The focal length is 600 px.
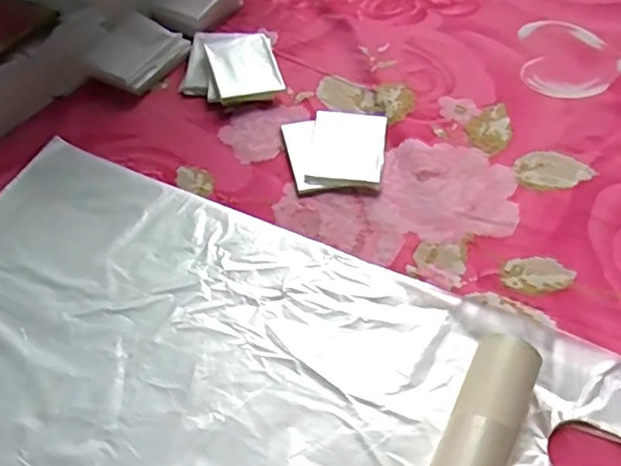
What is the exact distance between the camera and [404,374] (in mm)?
396

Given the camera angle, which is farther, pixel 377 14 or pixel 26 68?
pixel 377 14

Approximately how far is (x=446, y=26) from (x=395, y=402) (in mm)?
420

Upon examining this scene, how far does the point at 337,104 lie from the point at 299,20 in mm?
144

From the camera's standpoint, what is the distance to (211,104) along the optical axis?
0.55 m

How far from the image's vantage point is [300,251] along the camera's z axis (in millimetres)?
453

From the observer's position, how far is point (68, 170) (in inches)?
19.55

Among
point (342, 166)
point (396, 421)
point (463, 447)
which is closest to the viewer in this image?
point (463, 447)

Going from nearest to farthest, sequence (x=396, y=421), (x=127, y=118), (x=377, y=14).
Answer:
1. (x=396, y=421)
2. (x=127, y=118)
3. (x=377, y=14)

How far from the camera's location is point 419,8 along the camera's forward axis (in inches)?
25.65

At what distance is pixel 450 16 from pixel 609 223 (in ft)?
0.98

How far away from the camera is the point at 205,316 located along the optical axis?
424 mm

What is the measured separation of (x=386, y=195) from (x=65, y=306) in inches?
10.27

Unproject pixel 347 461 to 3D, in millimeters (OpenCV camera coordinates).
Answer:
(22, 137, 358)

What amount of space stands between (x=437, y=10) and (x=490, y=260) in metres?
0.33

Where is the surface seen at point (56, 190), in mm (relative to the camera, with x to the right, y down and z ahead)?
(-208, -35, 489)

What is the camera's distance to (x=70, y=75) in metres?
0.57

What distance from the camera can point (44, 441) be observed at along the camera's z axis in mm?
372

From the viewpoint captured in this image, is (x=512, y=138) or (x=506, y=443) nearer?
(x=506, y=443)

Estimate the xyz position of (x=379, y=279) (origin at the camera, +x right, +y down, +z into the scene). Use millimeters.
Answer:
(51, 34, 441)

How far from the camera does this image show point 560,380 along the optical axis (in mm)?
382

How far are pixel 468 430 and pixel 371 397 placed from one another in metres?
0.07

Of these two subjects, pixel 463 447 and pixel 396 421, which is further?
pixel 396 421
